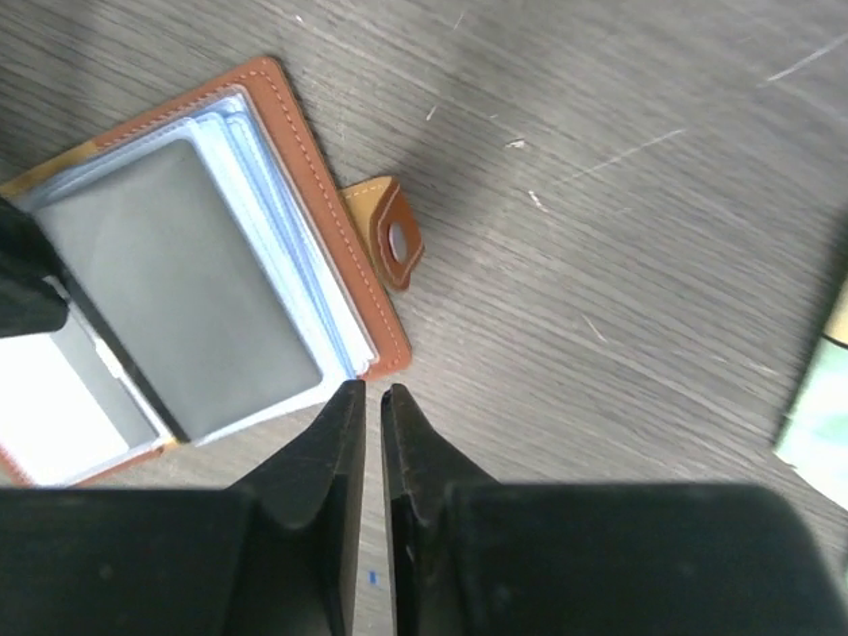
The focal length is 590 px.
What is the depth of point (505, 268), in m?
0.182
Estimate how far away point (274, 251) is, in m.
0.173
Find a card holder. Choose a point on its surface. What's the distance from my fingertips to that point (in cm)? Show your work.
Where the fingertips would meet: at (370, 394), depth ≈ 14.9 cm
Card holder: at (200, 222), depth ≈ 16.8 cm
Ahead = object depth - fingertip depth = 16.8 - 14.9 = 1.9 cm
Right of the fingertips ≈ -4.9 cm
Down from the fingertips ≈ -4.7 cm
Distance = √(ahead² + right² + down²) = √(1.9² + (-4.9)² + (-4.7)²) = 7.1 cm
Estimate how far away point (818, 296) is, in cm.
18.1
